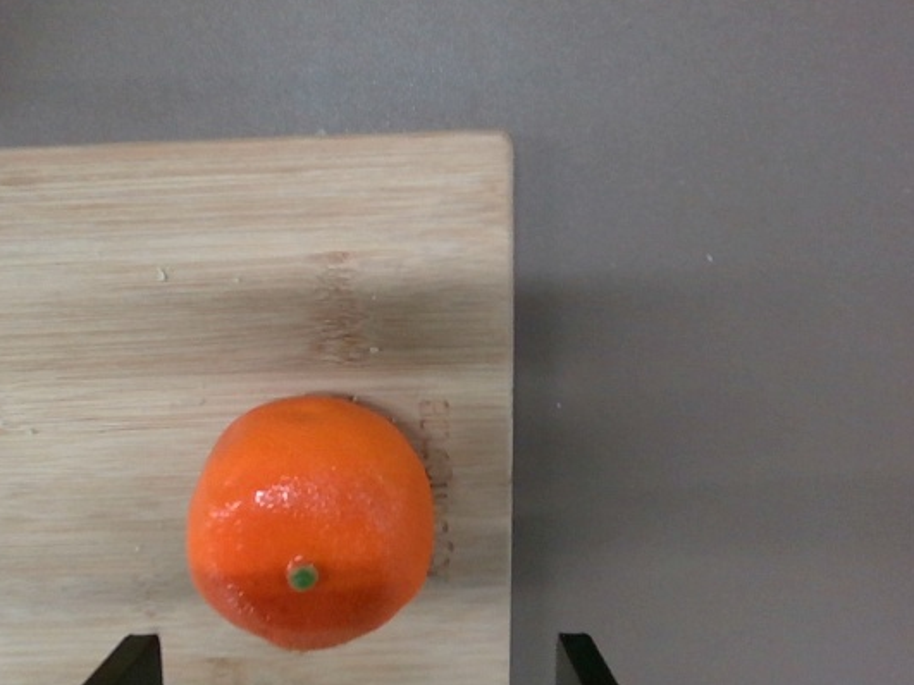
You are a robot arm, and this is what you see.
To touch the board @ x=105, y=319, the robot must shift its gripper 0.09 metres left, 0.08 metres up and 0.06 metres forward.
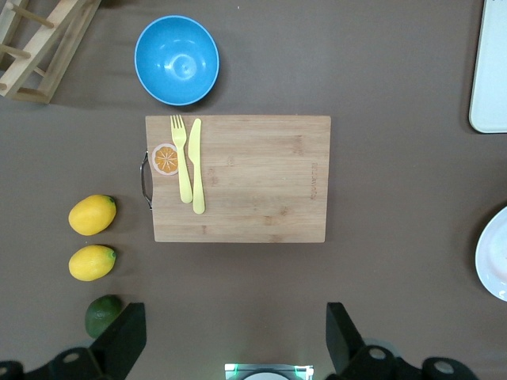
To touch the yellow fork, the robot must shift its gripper 0.12 metres left, 0.08 metres up and 0.39 metres forward.
